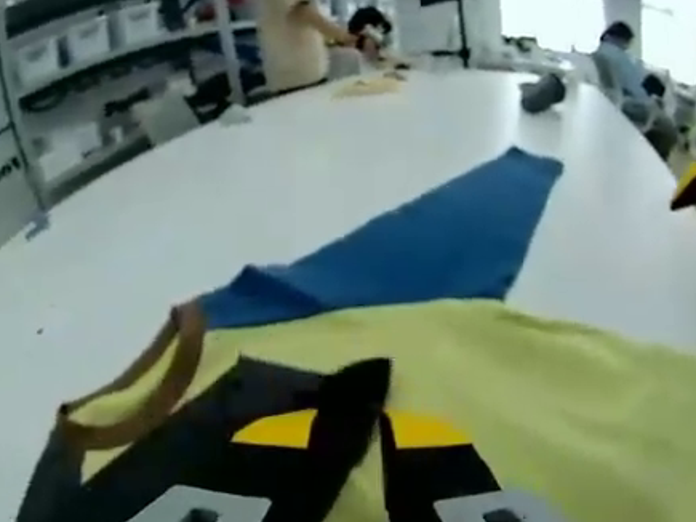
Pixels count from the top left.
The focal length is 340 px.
<question>In the actual world, the point at (463, 160) is how far from the point at (415, 295)? Tell me briefly.</question>
<answer>27.3cm or so.</answer>
<question>In the actual world, the point at (285, 284) is how far from the point at (213, 160)? Tell me briefly.</question>
<answer>43.5cm or so.</answer>
<question>In the actual world, the point at (250, 256) is how far from the point at (324, 197)? Tell me briefly.</question>
<answer>11.8cm or so.</answer>
<question>Check whether the point at (250, 256) lies at a greater depth than the point at (463, 160). Answer yes or no.</question>
<answer>No.</answer>
<question>distance camera the point at (213, 160)
Tell me briefly.</question>
<answer>56.8cm.</answer>
<question>Is distance camera to the point at (415, 295) smaller than 40cm? Answer yes or no.</question>
<answer>Yes.</answer>
<question>How much farther from the viewer is the point at (192, 88) than the point at (285, 284)? Tell me briefly.</question>
<answer>Looks like 189.8cm.</answer>
<question>Depth to the point at (324, 197), please. Answer in a sentence.</question>
<answer>It's 36.9cm away.</answer>
